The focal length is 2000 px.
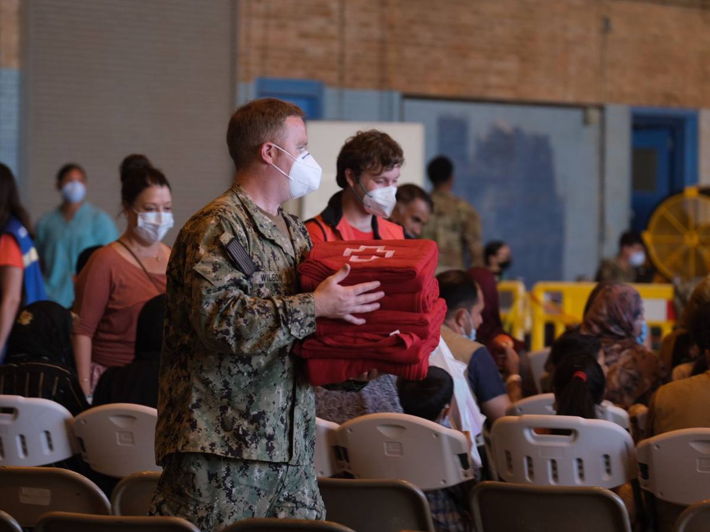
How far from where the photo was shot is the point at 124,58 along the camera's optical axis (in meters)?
17.9

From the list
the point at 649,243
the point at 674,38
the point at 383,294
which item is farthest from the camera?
the point at 674,38

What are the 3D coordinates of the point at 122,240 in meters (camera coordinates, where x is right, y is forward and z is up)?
(-0.94, 8.09, 0.10)

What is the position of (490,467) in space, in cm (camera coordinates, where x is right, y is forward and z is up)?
(49, 729, -74)

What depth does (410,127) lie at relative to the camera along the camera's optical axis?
17673 mm

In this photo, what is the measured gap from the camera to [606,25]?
2146 centimetres

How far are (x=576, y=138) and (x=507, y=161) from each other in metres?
1.02

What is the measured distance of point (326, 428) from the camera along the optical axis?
6402 mm

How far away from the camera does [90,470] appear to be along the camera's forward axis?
7018 mm

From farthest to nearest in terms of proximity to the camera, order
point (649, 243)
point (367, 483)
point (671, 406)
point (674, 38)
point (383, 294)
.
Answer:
point (674, 38) → point (649, 243) → point (671, 406) → point (367, 483) → point (383, 294)

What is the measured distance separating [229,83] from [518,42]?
365 centimetres

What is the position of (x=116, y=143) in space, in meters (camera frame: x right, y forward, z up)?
(-2.13, 17.84, 1.10)

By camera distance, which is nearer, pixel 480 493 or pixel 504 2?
pixel 480 493

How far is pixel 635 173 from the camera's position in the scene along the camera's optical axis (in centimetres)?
2266

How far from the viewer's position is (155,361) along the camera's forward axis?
6.84 metres

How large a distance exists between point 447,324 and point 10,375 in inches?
68.4

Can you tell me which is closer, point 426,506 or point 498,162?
point 426,506

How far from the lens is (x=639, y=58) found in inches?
860

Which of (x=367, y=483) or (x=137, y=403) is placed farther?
(x=137, y=403)

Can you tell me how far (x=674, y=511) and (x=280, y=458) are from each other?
227cm

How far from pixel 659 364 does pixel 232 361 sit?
14.1ft

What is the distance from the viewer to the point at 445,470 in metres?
6.21

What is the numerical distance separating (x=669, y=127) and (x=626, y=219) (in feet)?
4.72
